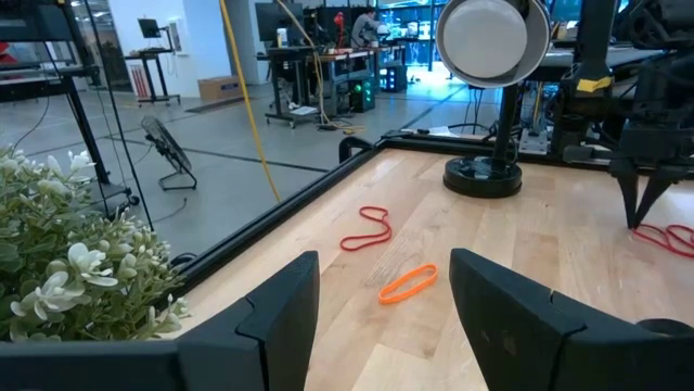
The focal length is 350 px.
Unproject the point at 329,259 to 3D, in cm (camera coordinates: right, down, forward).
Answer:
(-2.5, 7.0, 41.4)

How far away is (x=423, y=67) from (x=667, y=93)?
18.117 feet

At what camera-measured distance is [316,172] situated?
10.745 ft

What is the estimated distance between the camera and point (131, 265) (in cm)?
16.7

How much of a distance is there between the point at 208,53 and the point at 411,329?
6460mm

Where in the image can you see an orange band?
(409,284)

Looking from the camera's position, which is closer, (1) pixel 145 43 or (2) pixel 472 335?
(2) pixel 472 335

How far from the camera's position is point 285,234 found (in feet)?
1.536

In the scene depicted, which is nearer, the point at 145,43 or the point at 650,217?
the point at 650,217

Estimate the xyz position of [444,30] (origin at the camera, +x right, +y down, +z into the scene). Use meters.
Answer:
(0.110, -0.197, 0.408)

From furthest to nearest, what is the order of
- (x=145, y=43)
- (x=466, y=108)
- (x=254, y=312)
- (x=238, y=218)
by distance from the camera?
(x=145, y=43), (x=466, y=108), (x=238, y=218), (x=254, y=312)

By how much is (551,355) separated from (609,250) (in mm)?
441

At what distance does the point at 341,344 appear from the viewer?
29.5 cm

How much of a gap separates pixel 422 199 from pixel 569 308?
494 mm

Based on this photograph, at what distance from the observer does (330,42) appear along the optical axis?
179.61 inches

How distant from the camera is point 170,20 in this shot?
5.318m

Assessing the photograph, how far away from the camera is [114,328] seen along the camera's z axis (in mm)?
165

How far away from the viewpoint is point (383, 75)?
5.360 metres
